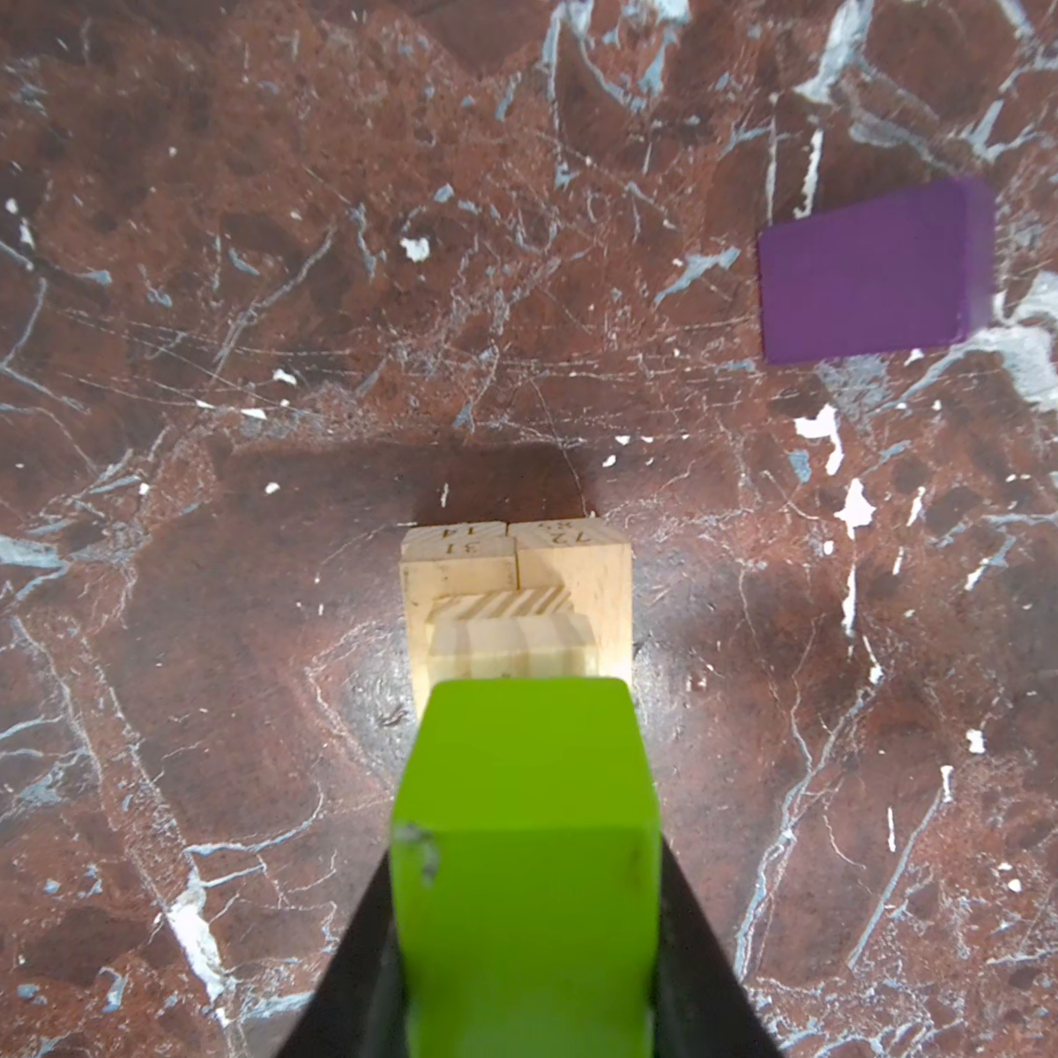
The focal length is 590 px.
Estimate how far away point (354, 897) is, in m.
0.179
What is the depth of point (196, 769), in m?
0.166
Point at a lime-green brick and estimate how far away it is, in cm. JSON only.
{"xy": [528, 809], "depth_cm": 6.5}
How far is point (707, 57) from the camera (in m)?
0.132
